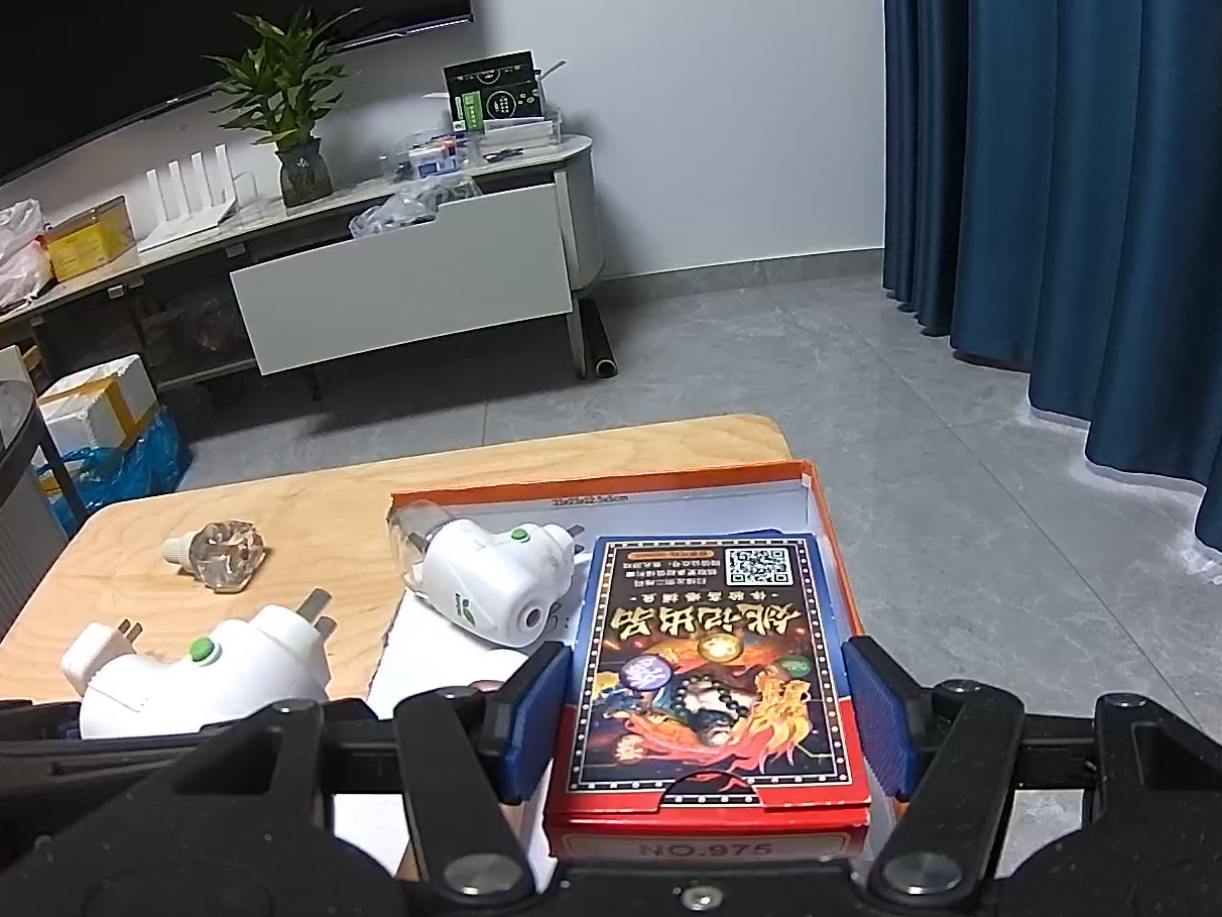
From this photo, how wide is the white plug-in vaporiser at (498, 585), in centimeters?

~5.1 cm

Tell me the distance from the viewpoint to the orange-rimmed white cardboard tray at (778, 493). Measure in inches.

~15.1 in

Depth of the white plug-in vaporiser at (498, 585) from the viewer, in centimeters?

~32.3 cm

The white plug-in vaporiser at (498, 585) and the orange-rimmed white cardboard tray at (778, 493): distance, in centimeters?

~14.7 cm

